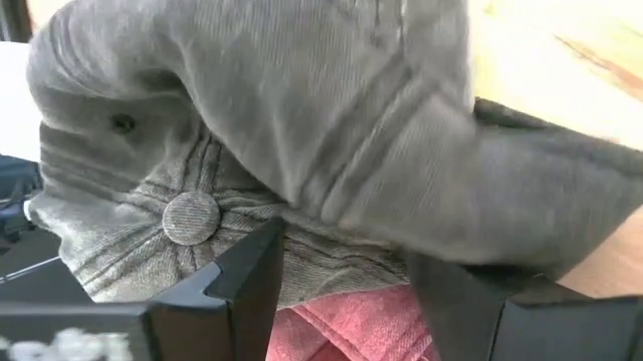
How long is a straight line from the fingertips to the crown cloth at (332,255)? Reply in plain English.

The straight-line distance between the gripper tips and the crown cloth at (332,255) is 1.4 cm.

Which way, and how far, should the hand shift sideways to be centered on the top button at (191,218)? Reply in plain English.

In the left-right direction, the top button at (191,218) is displaced from the claw by 5.1 cm left.

